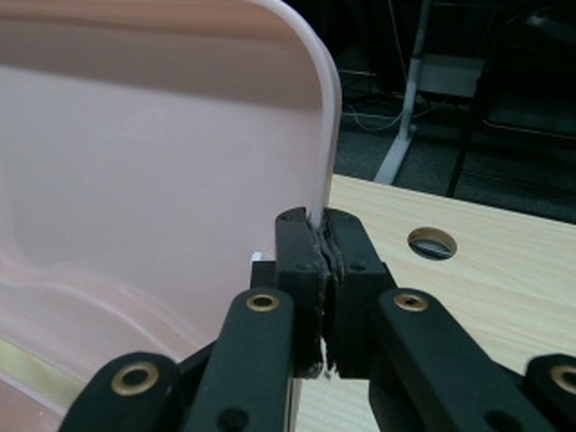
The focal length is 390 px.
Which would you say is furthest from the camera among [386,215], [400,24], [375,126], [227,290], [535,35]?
[375,126]

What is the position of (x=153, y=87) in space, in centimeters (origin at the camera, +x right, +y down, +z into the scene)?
(-5.1, -4.9, 14.8)

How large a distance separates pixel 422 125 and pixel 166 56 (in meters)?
1.924

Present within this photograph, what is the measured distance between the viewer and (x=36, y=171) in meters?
0.184

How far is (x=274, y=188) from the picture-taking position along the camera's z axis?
0.131 metres

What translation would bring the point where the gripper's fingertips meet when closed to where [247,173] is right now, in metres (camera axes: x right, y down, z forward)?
(-0.021, -0.021, 0.023)

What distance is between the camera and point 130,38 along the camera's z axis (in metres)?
0.148

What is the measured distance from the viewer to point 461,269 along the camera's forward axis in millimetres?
390

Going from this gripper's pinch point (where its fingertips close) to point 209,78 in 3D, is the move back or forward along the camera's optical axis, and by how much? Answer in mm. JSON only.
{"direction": "forward", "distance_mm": 21}

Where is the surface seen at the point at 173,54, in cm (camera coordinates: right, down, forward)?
(-4.1, -5.8, 13.9)

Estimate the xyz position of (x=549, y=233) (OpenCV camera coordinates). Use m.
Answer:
(0.283, 0.019, 0.426)

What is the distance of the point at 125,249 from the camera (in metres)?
0.176

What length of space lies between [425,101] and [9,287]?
1933 millimetres

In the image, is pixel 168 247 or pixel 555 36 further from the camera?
pixel 555 36

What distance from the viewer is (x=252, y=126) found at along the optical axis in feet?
0.423

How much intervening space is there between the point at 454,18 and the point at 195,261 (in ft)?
5.287

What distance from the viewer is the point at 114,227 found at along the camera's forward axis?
175 millimetres

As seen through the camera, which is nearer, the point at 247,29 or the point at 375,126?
the point at 247,29

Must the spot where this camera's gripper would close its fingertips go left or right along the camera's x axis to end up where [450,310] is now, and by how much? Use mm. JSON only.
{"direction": "right", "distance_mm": 139}

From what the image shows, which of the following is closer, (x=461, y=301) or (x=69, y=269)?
(x=69, y=269)

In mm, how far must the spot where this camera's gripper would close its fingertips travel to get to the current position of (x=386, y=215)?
359

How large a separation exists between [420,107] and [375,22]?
453mm

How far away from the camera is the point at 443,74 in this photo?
1.512m

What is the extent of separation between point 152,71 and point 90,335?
0.123 meters

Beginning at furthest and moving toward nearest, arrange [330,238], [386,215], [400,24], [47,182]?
[400,24] > [386,215] > [47,182] > [330,238]

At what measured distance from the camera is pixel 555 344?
0.326 metres

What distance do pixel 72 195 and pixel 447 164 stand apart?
166.4 centimetres
